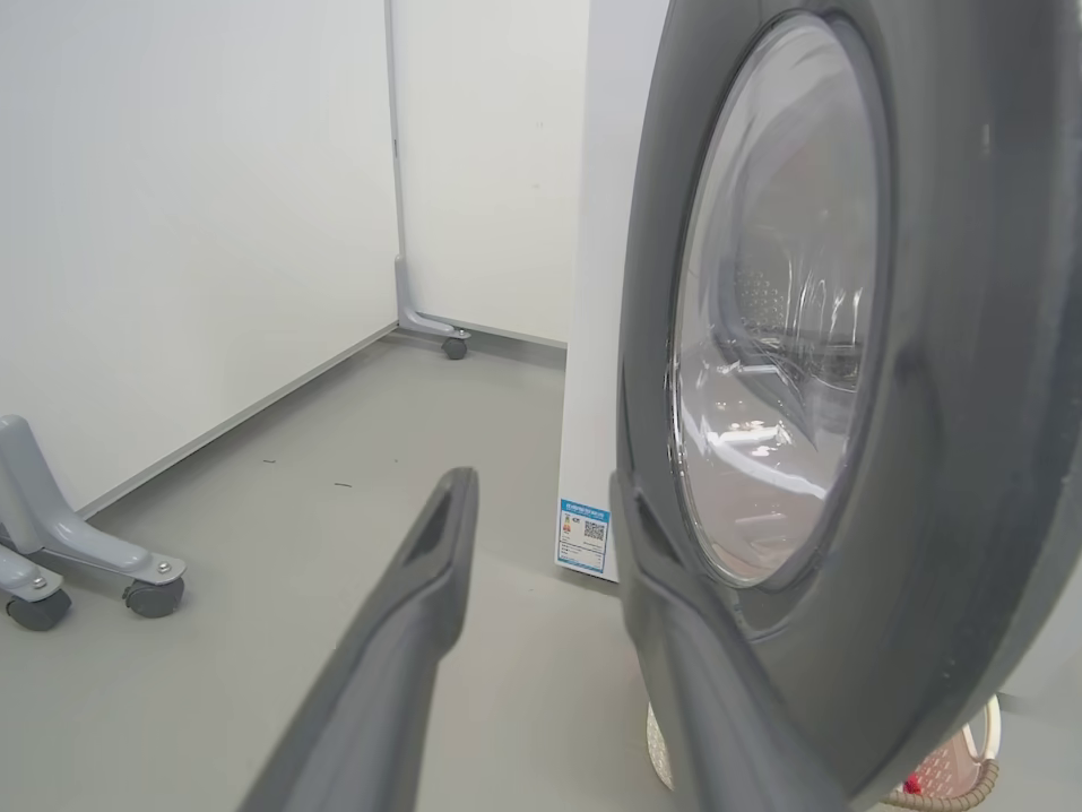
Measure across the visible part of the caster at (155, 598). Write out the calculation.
Real size ~ 5.4 cm
Edges: (125, 600), (181, 597)
Size in the image = sqrt((181 - 125)**2 + (600 - 597)**2) = 56 px
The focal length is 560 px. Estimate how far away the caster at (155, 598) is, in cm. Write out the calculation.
Distance = focal length * real size / size in the image = 560 * 5.4 / 56 = 54.0 cm
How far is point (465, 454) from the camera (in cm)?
87.7
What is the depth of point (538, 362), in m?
1.206
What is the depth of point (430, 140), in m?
1.109
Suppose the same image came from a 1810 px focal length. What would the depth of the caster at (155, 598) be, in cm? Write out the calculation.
Distance = focal length * real size / size in the image = 1810 * 5.4 / 56 = 174.5 cm
